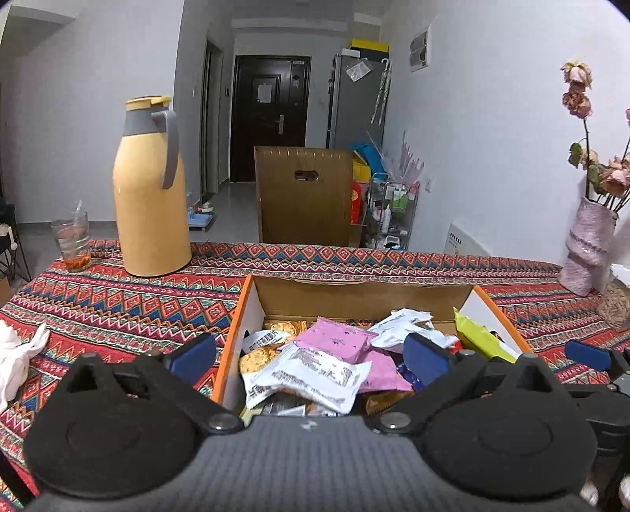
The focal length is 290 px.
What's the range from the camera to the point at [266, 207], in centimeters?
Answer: The point at [266, 207] has a depth from the camera of 108.4 centimeters.
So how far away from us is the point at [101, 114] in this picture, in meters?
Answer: Seen from the camera, the point at [101, 114] lies at a depth of 2.038 meters.
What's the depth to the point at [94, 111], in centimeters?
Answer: The distance between the lens and the point at [94, 111] is 200.4 centimeters.
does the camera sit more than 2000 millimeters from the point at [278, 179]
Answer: No.
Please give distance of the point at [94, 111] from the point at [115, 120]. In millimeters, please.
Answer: Going straight from the point at [94, 111] to the point at [115, 120] covers 305 millimeters.
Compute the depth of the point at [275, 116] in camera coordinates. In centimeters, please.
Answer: The point at [275, 116] is at a depth of 425.7 centimeters.
